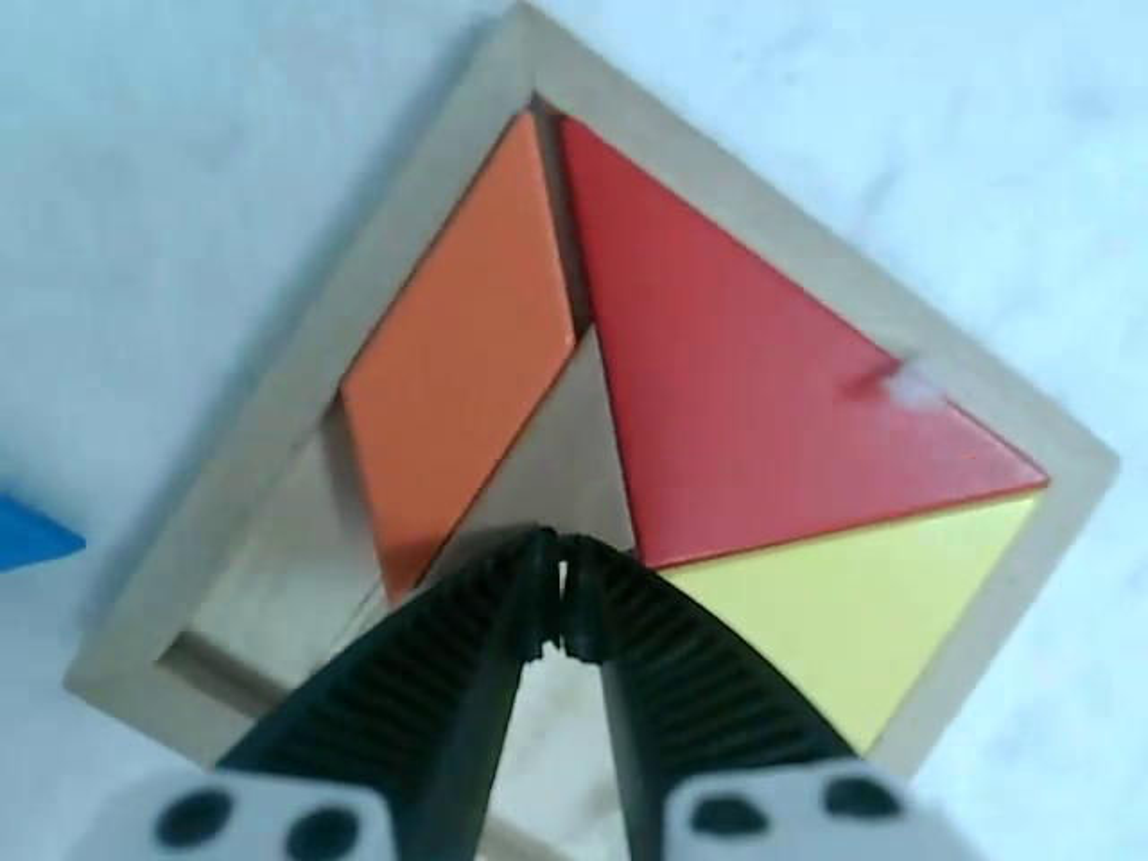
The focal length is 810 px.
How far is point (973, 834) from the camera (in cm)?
14.3
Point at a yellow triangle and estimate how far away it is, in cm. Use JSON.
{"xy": [861, 601], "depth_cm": 12.6}
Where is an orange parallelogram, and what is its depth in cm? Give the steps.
Position in the image: (469, 359)
Endpoints: (392, 303), (541, 400)
Apparent span = √((541 - 392)² + (400 - 303)²) = 178 px
Physical span ≈ 2.4 cm
Distance from the camera = focal length · physical span / apparent span = 810 · 2.4 / 178 = 10.9 cm
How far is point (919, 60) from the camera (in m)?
0.12
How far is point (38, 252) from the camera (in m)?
0.11
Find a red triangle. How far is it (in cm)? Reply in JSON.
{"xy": [754, 397], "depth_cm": 11.9}
